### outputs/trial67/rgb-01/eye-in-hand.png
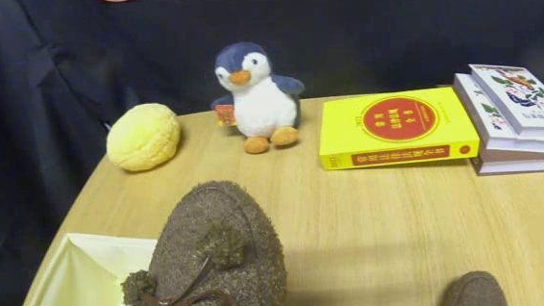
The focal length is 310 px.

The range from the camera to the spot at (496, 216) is 37.4 cm.
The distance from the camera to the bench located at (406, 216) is 41.6 cm.
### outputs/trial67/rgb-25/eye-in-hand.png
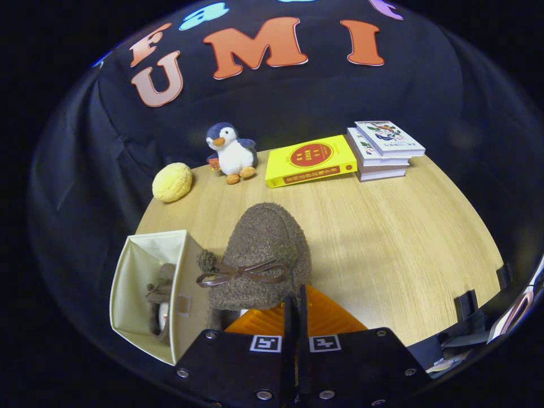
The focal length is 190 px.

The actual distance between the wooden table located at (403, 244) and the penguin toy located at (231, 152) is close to 55.9 cm.
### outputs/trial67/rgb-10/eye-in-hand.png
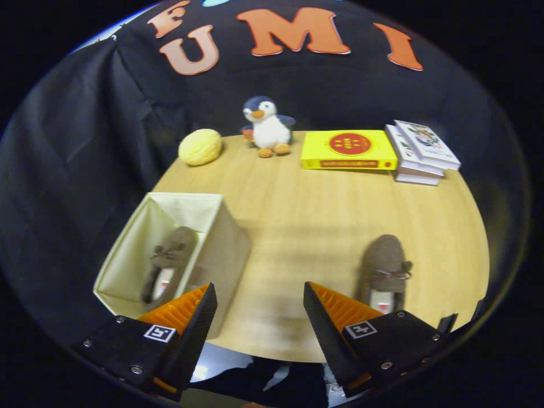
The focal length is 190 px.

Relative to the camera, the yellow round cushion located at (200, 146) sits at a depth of 56.0 cm.
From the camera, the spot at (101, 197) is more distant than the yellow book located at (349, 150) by 18.0 cm.
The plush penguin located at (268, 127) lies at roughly 52.9 cm from the camera.
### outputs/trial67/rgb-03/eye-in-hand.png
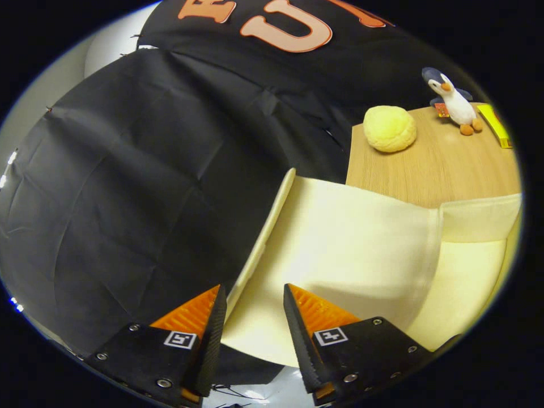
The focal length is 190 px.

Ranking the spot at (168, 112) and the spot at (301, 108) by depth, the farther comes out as the spot at (301, 108).
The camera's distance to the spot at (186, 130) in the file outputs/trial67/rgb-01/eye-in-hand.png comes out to 71.0 cm.
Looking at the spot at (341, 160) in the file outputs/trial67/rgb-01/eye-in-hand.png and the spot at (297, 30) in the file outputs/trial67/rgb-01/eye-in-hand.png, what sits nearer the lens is the spot at (341, 160) in the file outputs/trial67/rgb-01/eye-in-hand.png.
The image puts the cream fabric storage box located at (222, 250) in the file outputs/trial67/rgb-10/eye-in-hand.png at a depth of 26.2 cm.
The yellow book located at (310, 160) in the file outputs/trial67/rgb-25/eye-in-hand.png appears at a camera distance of 51.7 cm.
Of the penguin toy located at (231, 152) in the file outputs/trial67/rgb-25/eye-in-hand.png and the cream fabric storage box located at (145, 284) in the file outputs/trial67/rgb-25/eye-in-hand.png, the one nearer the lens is the cream fabric storage box.
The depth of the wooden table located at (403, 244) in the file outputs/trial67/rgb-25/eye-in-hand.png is 32.1 cm.
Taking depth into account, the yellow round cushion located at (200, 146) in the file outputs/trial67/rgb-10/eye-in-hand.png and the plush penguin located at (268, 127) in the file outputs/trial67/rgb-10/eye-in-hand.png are 23.2 cm apart.
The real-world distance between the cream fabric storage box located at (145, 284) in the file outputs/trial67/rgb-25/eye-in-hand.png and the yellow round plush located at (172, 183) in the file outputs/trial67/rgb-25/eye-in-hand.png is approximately 39.1 cm.
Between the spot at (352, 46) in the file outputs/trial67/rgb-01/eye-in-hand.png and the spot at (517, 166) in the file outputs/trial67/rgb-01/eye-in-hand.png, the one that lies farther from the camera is the spot at (352, 46) in the file outputs/trial67/rgb-01/eye-in-hand.png.
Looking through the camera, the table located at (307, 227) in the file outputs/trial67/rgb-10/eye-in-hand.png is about 38.9 cm away.
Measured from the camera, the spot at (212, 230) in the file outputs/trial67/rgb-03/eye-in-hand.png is 63.9 cm away.
